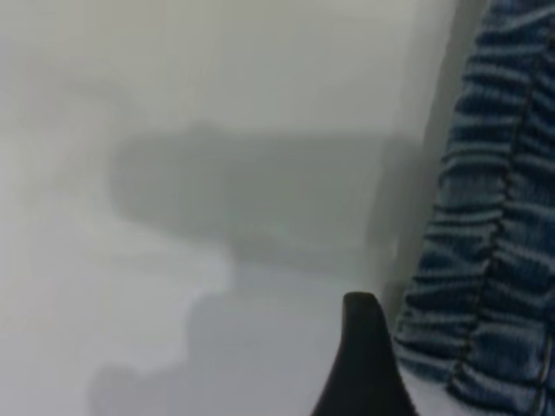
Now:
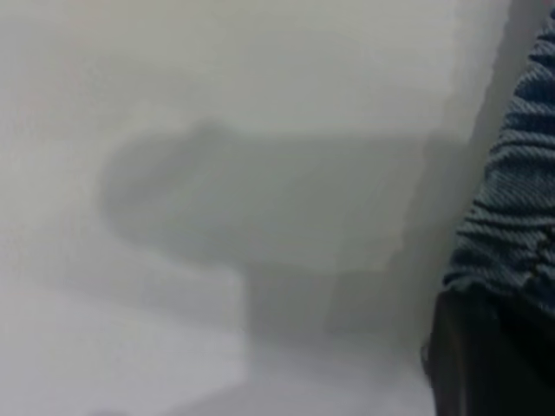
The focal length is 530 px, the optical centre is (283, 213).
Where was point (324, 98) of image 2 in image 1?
[277, 106]
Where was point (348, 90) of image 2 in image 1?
[296, 99]
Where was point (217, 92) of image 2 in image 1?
[188, 105]
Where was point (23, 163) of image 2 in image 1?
[32, 171]
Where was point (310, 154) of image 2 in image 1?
[268, 153]
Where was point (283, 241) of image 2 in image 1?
[249, 225]
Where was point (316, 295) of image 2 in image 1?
[279, 268]
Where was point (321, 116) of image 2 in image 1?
[275, 121]
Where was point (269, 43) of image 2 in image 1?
[229, 63]
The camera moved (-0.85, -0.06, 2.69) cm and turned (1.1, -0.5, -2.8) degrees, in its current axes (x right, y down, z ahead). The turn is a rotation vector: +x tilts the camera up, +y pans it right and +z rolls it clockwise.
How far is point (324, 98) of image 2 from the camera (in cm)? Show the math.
Same point in image 1: (277, 106)
Lens distortion: small
With the camera's turn undone = (277, 106) rotated by (-1.1, 0.5, 2.8) degrees = (287, 116)
Parallax in x = 287 - 324 = -37 px
Pixels from centre = 287 - 283 = 4 px
Depth = (focal length * move right - pixels from centre * move ahead) / parallax = (530 * (-0.85) - 4 * 2.69) / (-37) = (-450.5 - 10.76) / (-37) = -461.26 / (-37) = 12.5 cm
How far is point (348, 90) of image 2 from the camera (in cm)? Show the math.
Same point in image 1: (296, 99)
Lens distortion: small
With the camera's turn undone = (296, 99) rotated by (-1.1, 0.5, 2.8) degrees = (306, 110)
Parallax in x = 306 - 348 = -42 px
Pixels from centre = 306 - 283 = 23 px
Depth = (focal length * move right - pixels from centre * move ahead) / parallax = (530 * (-0.85) - 23 * 2.69) / (-42) = (-450.5 - 61.87) / (-42) = -512.37 / (-42) = 12.2 cm
